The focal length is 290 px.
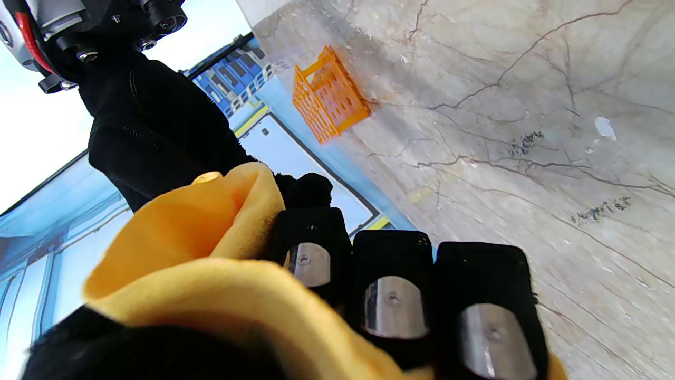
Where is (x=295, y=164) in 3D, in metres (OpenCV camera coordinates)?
(-0.089, -0.090, 0.738)

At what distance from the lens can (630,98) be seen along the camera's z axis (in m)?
0.114

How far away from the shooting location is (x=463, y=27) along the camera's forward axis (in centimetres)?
16.4

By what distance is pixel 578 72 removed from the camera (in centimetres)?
12.5

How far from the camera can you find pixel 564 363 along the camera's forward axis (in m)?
0.324

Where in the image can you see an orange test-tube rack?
(329, 100)

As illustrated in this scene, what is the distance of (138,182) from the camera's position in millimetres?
138

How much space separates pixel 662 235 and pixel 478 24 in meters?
0.139

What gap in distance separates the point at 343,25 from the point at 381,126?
0.426 ft

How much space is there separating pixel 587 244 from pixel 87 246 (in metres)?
0.997

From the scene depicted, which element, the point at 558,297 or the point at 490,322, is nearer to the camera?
the point at 490,322

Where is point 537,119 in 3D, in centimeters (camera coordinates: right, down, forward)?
(11.5, -4.5, 15.9)

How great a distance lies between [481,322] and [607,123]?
119 millimetres

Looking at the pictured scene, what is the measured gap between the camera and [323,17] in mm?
318

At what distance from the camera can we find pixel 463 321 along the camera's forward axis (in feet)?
0.257

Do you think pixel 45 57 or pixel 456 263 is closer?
pixel 456 263

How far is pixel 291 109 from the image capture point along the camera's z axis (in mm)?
836

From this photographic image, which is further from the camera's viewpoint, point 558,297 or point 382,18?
point 558,297
